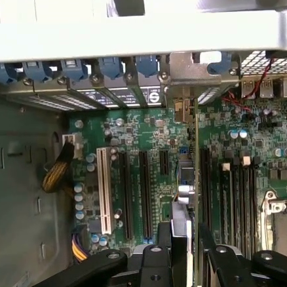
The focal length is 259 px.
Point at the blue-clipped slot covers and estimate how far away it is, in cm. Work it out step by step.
Location: (111, 73)
Edges: (100, 70), (122, 65)
Span in pixels = √((122 - 100)² + (70 - 65)²) = 23 px
Physical span ≈ 1.2 cm
Depth = focal length × physical span / span in pixels = 259 × 1.2 / 23 = 13.5 cm
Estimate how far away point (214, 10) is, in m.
0.273
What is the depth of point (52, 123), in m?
0.241
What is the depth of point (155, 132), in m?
0.263
